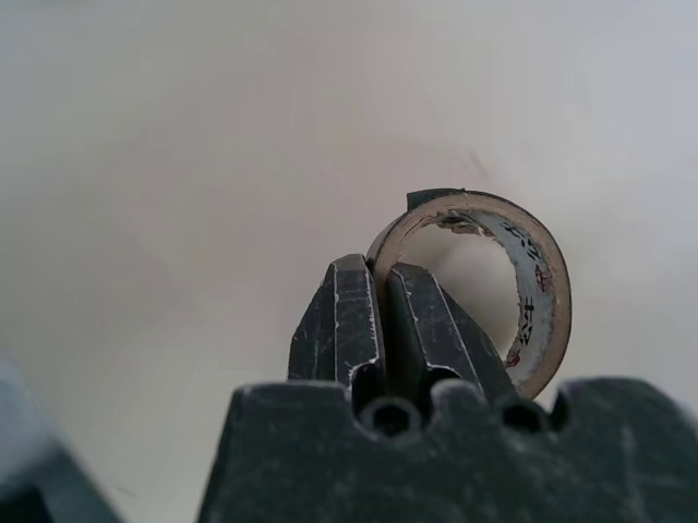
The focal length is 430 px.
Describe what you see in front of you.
A dark, scuffed gripper reaches in from the bottom of the view, with its two jaws on either side of the wall of a roll of tape. The roll has a brownish edge and a white inner core with dark and red printing. Behind it is a plain, pale surface.
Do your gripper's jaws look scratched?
Yes, they have scuffed edges.
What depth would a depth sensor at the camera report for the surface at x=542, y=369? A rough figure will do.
4in
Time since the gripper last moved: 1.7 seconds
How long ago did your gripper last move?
My gripper last moved 1.7 seconds ago.
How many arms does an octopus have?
Eight arms.
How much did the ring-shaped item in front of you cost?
I can't tell from the photo.
